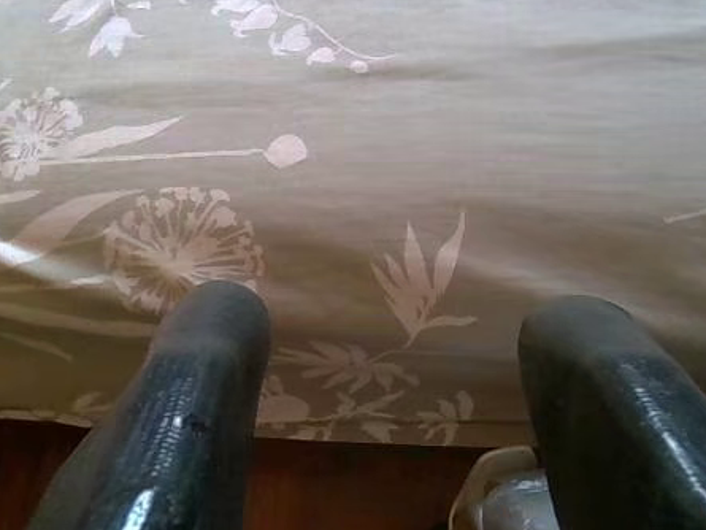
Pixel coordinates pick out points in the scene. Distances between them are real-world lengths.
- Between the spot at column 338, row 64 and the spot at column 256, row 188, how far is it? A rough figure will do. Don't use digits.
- Nine centimetres.
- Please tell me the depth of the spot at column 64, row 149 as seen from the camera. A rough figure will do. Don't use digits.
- Thirty-five centimetres.
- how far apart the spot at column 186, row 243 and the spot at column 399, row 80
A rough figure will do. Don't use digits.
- Fourteen centimetres.
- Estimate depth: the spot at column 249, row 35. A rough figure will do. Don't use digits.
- Thirty-seven centimetres.
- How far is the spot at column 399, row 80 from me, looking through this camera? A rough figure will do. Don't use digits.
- Thirty-five centimetres.
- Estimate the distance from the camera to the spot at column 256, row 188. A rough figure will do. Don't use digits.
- Thirty-three centimetres.
